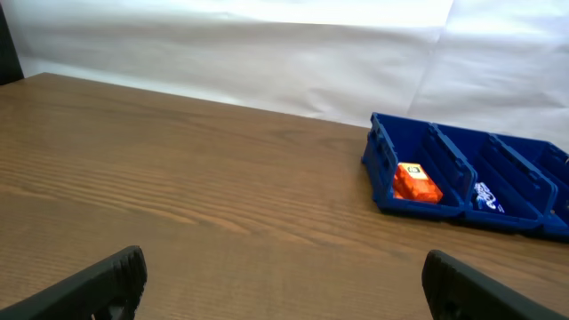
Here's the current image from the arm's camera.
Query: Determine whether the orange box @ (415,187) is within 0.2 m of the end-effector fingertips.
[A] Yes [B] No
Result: B
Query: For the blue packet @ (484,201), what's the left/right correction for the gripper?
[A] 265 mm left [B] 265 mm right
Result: B
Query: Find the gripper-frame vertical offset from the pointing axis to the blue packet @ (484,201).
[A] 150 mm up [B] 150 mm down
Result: B
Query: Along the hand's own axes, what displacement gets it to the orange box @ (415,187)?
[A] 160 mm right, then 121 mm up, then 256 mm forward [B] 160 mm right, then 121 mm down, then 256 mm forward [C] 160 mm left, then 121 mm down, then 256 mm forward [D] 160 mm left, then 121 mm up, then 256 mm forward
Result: B
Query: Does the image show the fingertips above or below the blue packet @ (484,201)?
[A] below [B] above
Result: A
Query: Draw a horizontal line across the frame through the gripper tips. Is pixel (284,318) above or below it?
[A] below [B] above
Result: A
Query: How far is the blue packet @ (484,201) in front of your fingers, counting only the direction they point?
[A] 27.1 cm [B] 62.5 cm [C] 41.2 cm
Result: A
